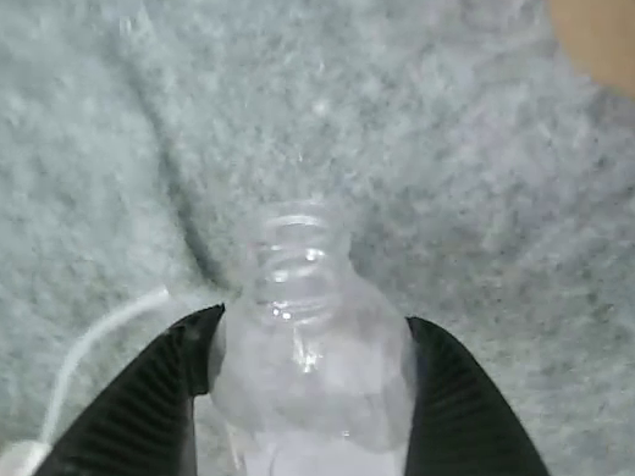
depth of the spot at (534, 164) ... 147 mm
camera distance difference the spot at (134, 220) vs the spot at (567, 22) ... 28 mm
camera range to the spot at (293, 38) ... 137 mm
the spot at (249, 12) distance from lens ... 135 mm
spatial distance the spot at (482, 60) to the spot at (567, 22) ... 20 mm
